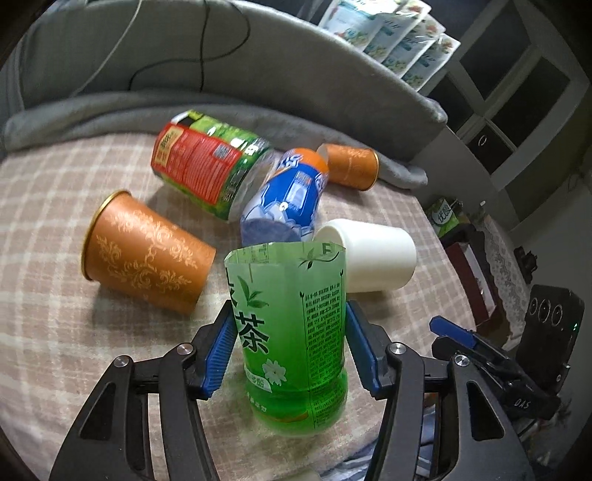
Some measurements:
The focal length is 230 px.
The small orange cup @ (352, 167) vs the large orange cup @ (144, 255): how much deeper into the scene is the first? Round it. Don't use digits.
Seven inches.
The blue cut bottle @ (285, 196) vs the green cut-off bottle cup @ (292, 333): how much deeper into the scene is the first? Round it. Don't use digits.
Four inches.
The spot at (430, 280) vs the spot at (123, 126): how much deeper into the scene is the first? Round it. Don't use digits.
Five inches.
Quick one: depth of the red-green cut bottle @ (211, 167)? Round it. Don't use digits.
Six inches.
